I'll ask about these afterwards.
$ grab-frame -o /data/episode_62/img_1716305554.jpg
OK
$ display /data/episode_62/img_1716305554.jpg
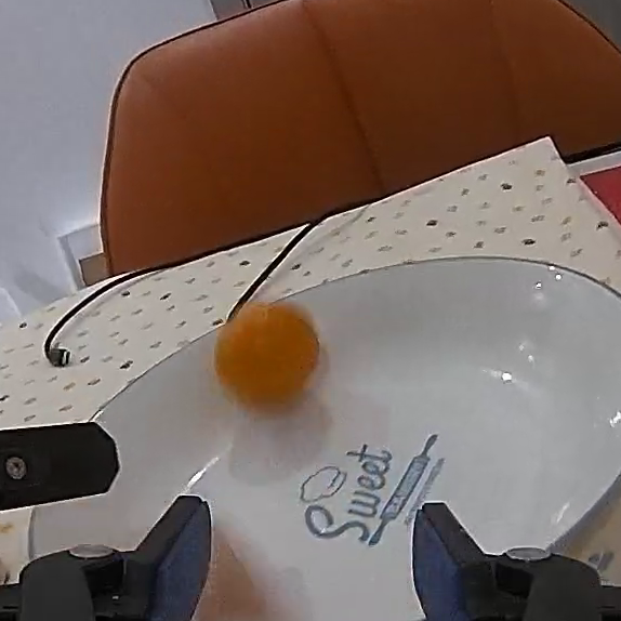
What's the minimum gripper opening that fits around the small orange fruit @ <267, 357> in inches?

1.6

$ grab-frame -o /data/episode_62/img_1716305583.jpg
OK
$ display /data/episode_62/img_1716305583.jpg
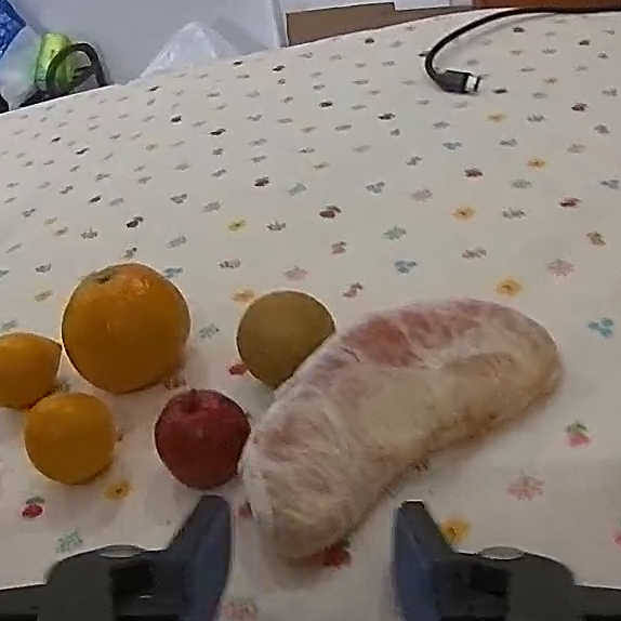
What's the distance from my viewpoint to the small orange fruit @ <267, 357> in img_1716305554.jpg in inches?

12.2

